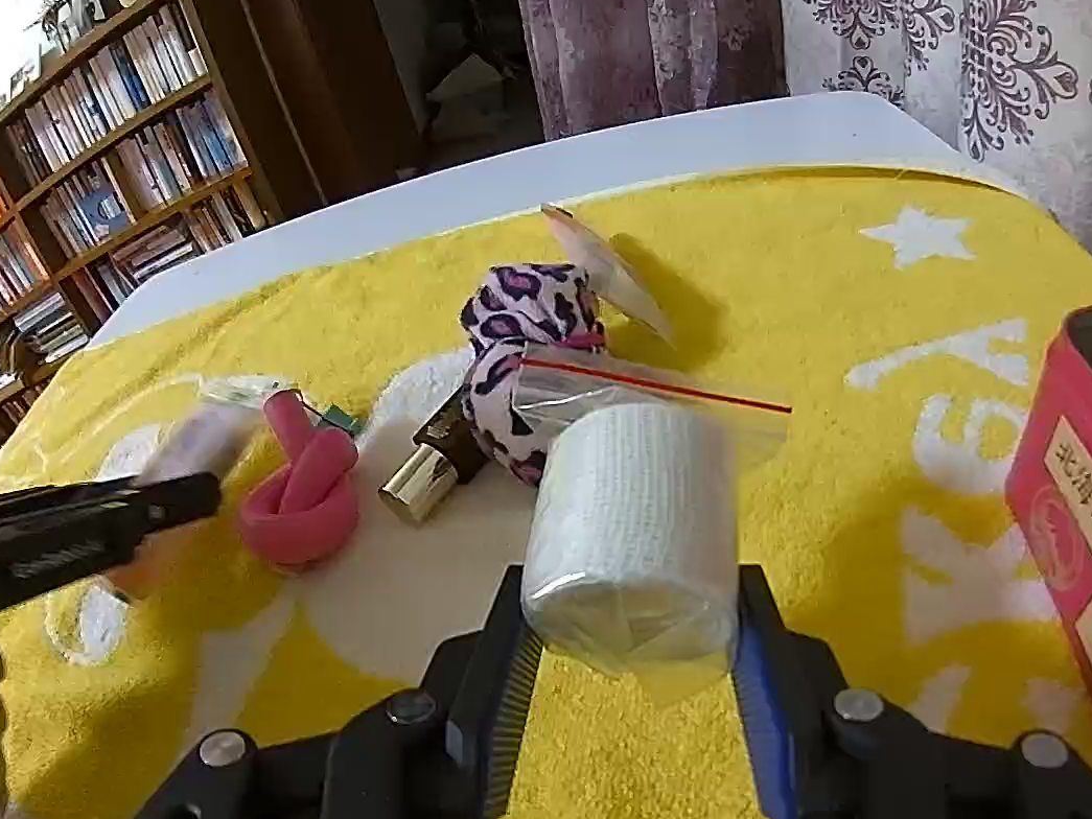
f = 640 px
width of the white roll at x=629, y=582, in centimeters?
3.5 centimeters
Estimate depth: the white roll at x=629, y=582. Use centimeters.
9.3 centimeters
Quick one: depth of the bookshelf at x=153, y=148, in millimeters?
1143 millimeters
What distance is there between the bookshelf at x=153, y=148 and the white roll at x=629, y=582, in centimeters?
172.0 centimeters
